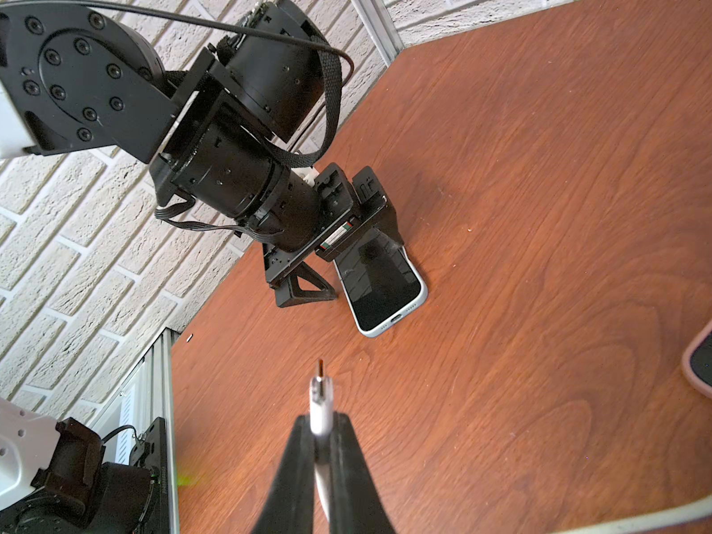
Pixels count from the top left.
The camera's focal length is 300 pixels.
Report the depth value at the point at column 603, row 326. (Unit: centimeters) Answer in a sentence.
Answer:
The camera is separated from the point at column 603, row 326 by 19.9 centimeters.
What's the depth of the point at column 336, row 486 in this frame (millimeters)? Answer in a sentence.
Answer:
The point at column 336, row 486 sits 68 millimeters from the camera.
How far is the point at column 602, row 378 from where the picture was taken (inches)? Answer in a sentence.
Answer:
Relative to the camera, the point at column 602, row 378 sits at a depth of 7.3 inches.
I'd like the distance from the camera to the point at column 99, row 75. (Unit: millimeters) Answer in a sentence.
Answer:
Relative to the camera, the point at column 99, row 75 sits at a depth of 131 millimeters.
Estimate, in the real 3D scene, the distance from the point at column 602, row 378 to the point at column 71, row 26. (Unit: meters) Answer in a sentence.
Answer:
Between the point at column 602, row 378 and the point at column 71, row 26, the distance is 0.320 meters.
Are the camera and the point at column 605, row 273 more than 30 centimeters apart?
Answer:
Nope
